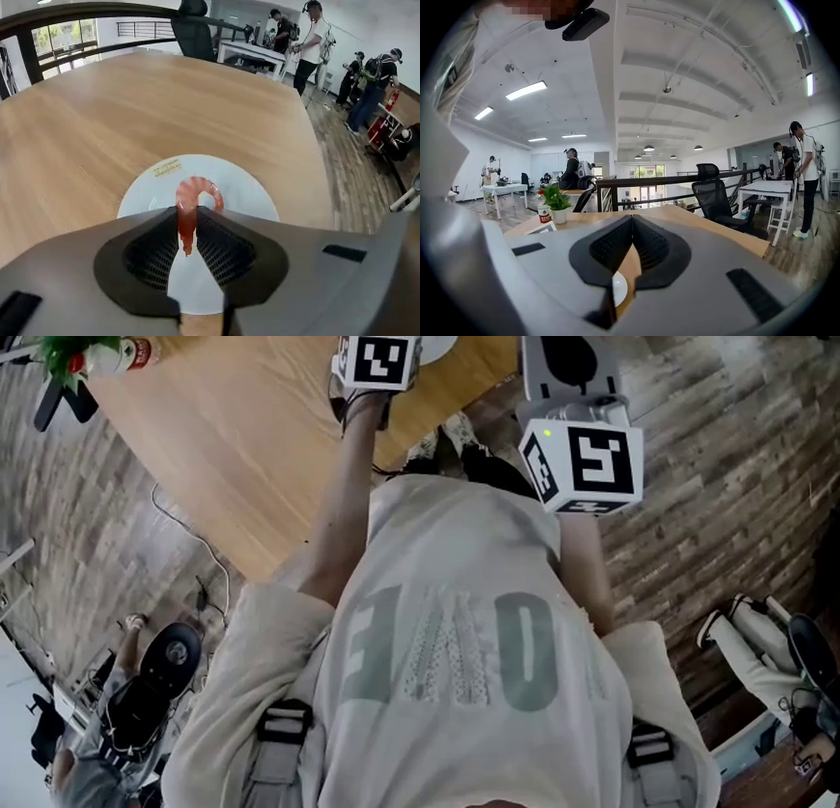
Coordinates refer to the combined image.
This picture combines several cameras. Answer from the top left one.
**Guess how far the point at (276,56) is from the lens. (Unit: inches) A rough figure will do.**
56 inches

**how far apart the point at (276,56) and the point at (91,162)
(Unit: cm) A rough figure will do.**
208 centimetres

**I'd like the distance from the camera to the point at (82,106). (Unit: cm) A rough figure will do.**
21 centimetres

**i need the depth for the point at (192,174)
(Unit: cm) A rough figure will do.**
17 centimetres

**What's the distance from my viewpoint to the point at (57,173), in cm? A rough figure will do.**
13 centimetres

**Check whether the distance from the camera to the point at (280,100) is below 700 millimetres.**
yes

